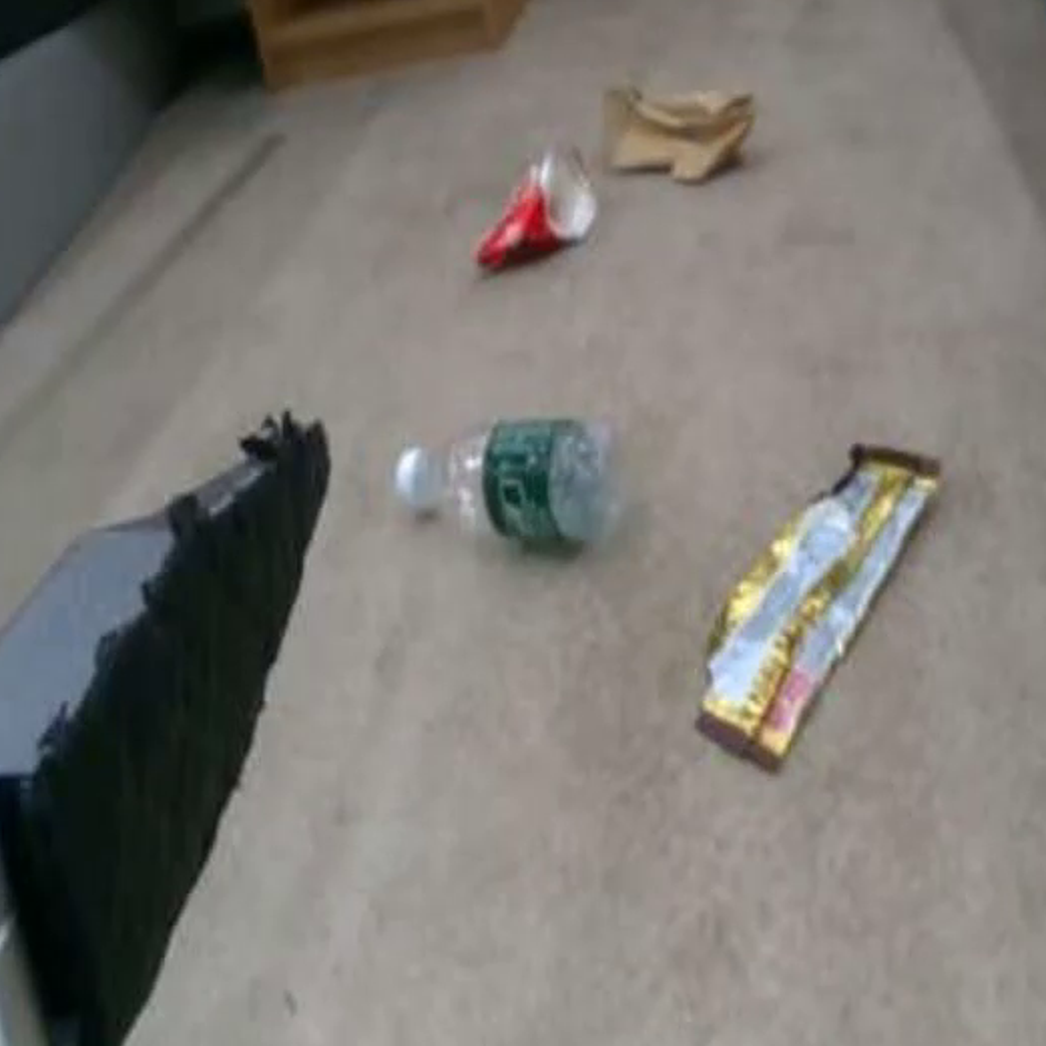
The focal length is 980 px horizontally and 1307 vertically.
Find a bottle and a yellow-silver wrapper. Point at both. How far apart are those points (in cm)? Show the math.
Bottle: pixel (529, 482), depth ≈ 61.3 cm
Yellow-silver wrapper: pixel (790, 617), depth ≈ 55.3 cm
Gap across the image ≈ 16.4 cm
Depth gap = 61.3 - 55.3 = 6.0 cm
Distance = sqrt(gap across the image^2 + depth gap^2) = sqrt(16.4^2 + 6.0^2) = 17.5 cm
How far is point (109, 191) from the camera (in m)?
1.385
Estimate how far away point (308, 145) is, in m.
1.381
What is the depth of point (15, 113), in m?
1.176
